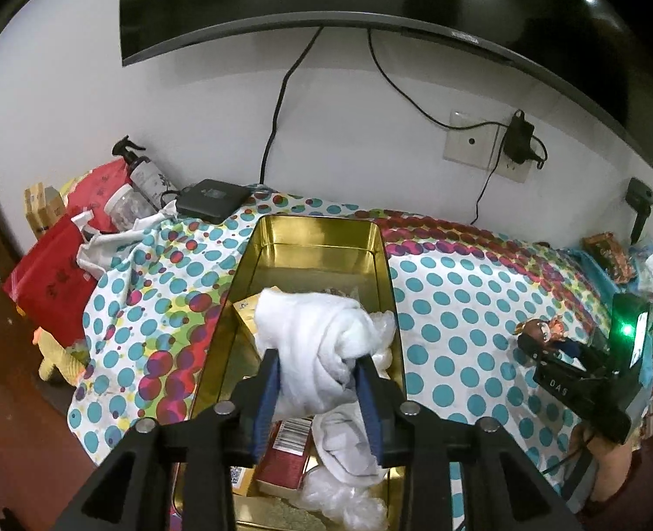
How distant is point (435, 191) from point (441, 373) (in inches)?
12.38

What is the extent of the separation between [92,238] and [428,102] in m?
0.56

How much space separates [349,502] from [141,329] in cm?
28.2

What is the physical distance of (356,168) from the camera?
1.409 ft

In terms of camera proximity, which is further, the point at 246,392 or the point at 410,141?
the point at 410,141

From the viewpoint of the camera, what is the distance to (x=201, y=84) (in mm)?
348

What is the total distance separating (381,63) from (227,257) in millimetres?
363

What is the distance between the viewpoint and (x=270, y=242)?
36.2 cm

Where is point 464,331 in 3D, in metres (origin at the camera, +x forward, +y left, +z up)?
(0.280, -0.164, -0.075)

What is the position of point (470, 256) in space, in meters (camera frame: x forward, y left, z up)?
(0.386, -0.230, 0.018)

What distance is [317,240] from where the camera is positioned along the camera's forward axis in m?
0.36

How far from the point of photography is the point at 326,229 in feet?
1.14

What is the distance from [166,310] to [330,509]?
27.5 centimetres

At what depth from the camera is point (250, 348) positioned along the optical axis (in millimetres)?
247

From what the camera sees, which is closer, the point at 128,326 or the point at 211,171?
the point at 128,326

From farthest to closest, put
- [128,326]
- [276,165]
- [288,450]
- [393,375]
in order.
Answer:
[276,165] → [128,326] → [393,375] → [288,450]

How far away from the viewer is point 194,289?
0.30 m

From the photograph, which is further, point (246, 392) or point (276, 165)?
point (276, 165)

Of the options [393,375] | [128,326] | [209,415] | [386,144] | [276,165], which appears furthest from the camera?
[276,165]

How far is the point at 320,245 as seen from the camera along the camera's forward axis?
14.42 inches

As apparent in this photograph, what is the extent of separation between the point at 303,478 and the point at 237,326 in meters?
0.17

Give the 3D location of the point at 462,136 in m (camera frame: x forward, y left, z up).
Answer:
(0.352, -0.217, 0.208)

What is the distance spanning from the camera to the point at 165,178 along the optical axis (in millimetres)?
443
